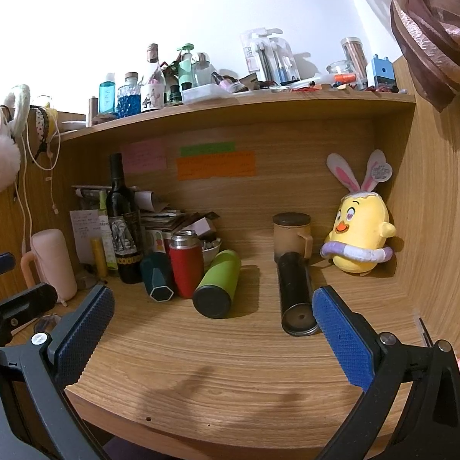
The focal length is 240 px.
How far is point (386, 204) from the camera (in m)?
0.437
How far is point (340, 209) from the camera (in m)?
0.468
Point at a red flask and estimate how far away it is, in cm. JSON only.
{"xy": [186, 263], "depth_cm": 42.2}
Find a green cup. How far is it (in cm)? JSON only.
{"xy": [219, 283], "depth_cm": 37.2}
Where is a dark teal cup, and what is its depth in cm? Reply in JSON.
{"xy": [157, 280], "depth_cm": 42.8}
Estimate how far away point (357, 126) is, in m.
0.469
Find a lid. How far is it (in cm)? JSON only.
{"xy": [292, 218], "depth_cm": 51.6}
